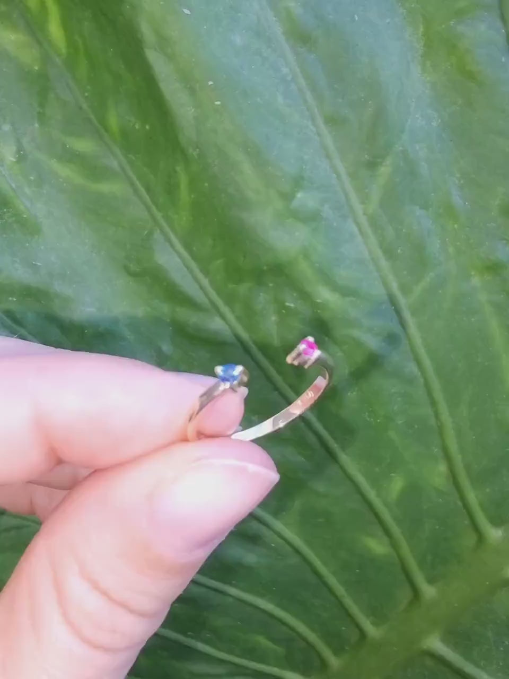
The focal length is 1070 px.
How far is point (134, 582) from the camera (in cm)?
11.8
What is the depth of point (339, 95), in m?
0.128
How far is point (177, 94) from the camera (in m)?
0.131
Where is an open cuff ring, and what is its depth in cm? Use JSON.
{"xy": [242, 377], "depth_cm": 11.8}
